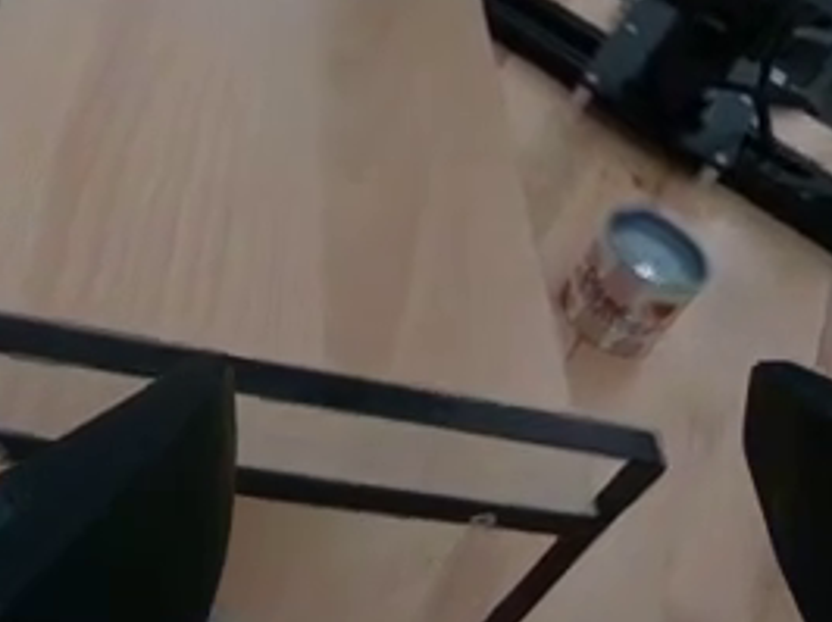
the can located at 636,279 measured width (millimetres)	59
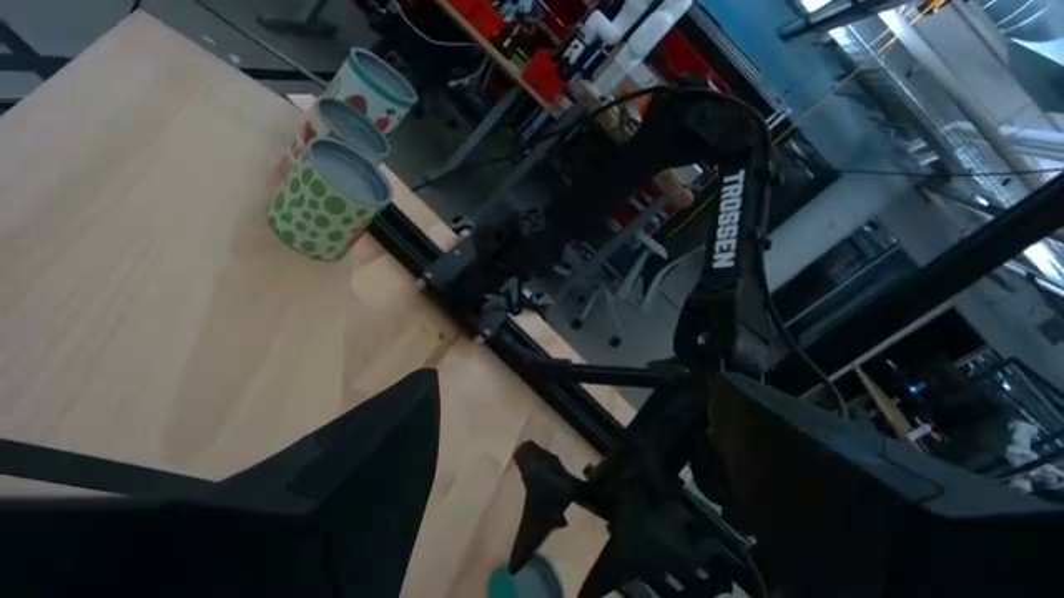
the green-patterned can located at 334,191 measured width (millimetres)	60
